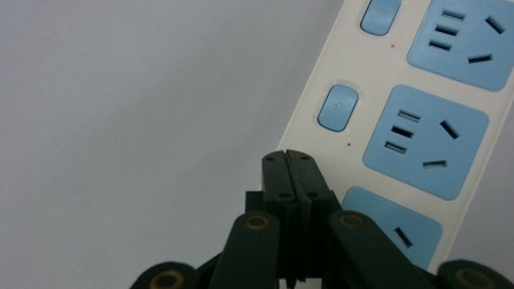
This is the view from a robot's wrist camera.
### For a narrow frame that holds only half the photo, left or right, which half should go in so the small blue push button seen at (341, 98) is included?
right

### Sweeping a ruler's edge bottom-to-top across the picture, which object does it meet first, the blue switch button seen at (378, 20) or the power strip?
the power strip

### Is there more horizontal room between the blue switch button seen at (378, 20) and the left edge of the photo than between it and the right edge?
yes

